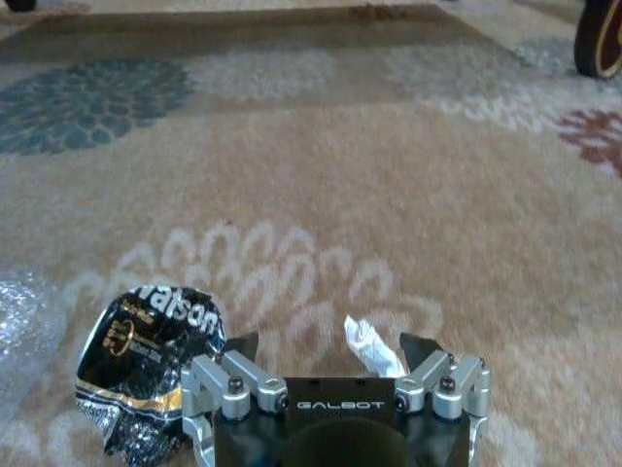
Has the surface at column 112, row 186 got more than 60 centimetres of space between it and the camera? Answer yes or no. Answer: No
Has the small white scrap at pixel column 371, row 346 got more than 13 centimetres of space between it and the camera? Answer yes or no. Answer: Yes
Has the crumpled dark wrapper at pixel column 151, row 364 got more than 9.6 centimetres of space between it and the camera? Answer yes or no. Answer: Yes
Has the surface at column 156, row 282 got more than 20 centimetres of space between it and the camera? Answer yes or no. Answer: Yes
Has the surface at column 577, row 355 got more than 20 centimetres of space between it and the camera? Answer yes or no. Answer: Yes
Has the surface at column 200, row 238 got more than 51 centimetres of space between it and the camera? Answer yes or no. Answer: No
